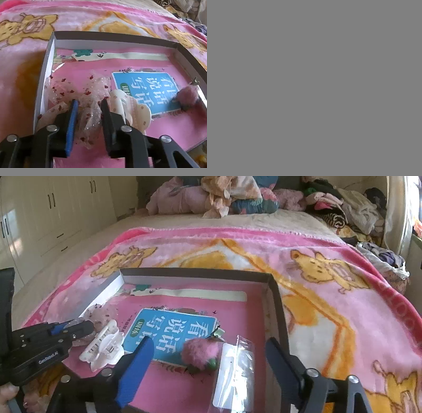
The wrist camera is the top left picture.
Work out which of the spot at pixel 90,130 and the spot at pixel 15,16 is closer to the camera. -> the spot at pixel 90,130
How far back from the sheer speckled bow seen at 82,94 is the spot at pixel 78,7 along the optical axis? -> approx. 9.7in
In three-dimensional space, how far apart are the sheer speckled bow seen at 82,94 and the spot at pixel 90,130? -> approx. 1.8in
